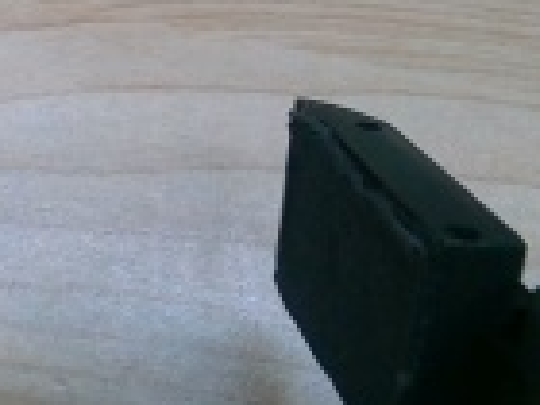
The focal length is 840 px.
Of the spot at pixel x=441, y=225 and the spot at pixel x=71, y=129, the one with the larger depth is the spot at pixel x=71, y=129.
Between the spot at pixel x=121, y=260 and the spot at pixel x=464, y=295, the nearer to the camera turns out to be the spot at pixel x=464, y=295.
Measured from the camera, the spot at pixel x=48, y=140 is 138 mm away.
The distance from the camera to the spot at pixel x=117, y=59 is 148 mm.
